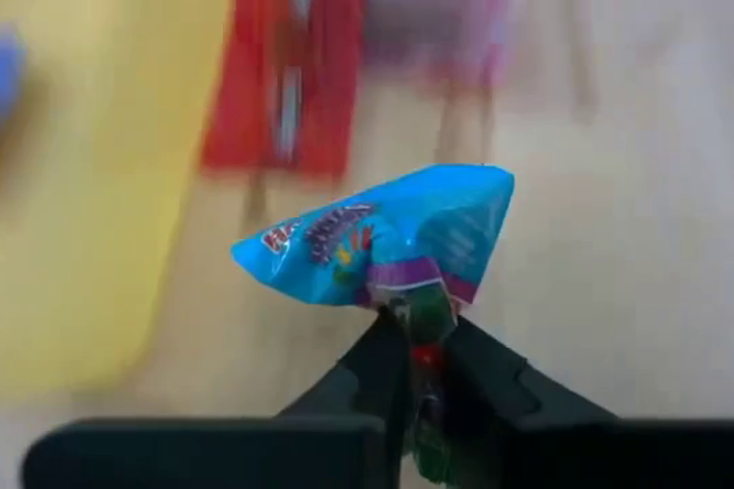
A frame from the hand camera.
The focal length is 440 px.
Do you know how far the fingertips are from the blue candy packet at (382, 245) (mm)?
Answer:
approx. 27 mm
